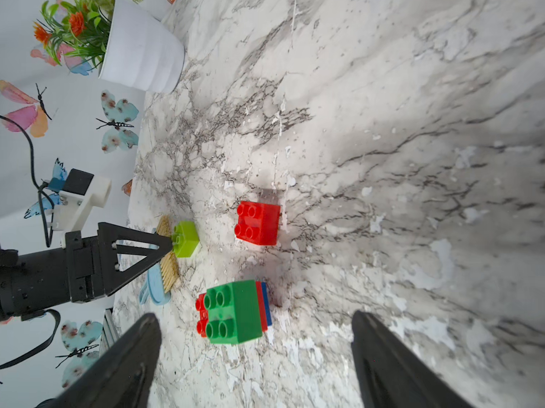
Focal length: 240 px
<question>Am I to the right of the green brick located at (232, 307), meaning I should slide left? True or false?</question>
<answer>True.</answer>
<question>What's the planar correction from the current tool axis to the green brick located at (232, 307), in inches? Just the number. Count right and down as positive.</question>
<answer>[-0.4, 1.4]</answer>
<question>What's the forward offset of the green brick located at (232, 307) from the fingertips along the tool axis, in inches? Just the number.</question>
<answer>1.5</answer>
